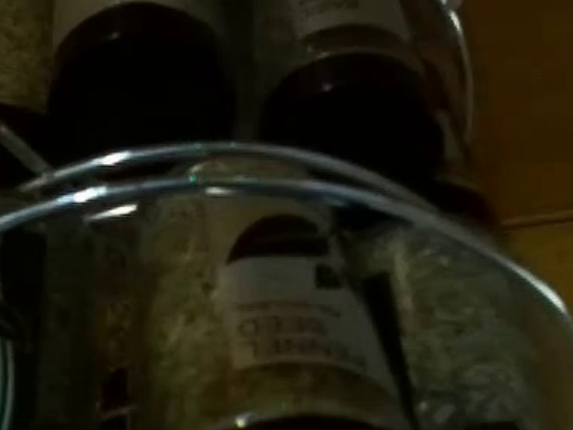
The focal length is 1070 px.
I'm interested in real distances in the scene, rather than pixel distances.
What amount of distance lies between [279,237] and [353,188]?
0.079 feet

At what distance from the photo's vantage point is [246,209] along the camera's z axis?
180 mm

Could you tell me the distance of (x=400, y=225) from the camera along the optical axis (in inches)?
7.88

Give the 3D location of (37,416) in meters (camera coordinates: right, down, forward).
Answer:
(-0.039, 0.031, 0.164)

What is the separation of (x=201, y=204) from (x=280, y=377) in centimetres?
4.4

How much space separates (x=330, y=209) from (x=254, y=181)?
0.60 inches

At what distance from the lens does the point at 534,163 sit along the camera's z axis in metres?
0.41

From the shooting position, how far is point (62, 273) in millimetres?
181

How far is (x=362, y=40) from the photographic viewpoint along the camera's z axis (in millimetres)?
263

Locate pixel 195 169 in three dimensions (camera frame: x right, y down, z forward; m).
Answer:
(-0.016, -0.008, 0.193)

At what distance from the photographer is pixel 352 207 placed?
195mm

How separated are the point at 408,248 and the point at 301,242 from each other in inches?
1.20

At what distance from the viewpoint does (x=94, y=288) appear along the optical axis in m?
0.18

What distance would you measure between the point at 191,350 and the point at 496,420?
51 millimetres

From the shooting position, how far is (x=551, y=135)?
399 mm

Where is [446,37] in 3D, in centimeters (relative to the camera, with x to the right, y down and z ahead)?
(4.1, -4.7, 31.4)

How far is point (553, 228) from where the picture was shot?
1.378 feet
